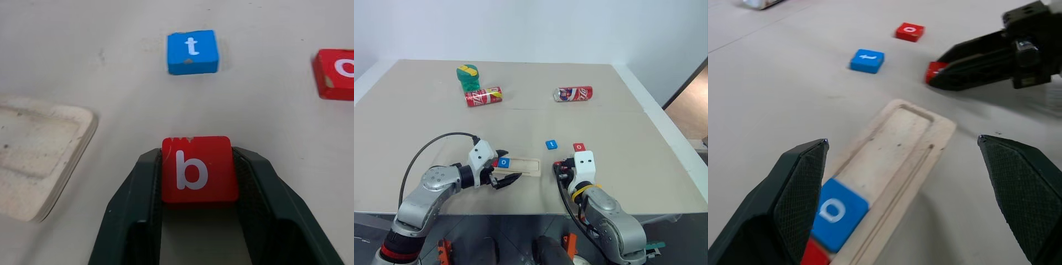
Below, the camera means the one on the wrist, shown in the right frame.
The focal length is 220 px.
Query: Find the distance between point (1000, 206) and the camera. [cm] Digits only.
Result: 8.6
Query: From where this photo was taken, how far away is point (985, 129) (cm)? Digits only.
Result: 17.8
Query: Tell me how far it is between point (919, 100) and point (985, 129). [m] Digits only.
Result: 0.062
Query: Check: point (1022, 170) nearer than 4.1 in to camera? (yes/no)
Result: Yes
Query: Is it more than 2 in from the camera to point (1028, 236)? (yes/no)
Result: Yes
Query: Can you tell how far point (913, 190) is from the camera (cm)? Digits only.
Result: 14.1
